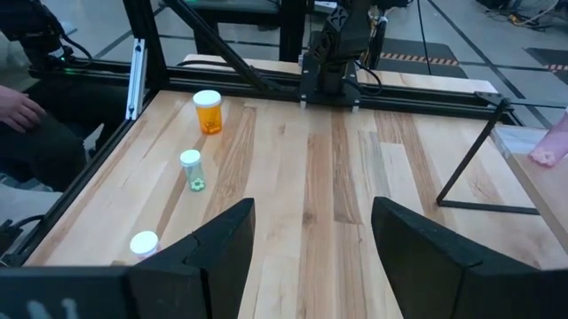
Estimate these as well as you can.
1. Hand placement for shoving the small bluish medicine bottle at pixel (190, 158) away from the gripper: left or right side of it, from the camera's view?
right
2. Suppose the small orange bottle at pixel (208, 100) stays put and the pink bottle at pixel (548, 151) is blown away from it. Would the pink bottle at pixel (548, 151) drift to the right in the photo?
yes
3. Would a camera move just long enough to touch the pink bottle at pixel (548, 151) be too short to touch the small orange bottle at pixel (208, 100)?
yes
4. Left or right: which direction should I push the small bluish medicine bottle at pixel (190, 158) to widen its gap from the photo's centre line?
left
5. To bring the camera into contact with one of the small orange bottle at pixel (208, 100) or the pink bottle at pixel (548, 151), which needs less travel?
the pink bottle
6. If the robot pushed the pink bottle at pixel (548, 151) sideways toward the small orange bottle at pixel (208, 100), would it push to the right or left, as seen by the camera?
left
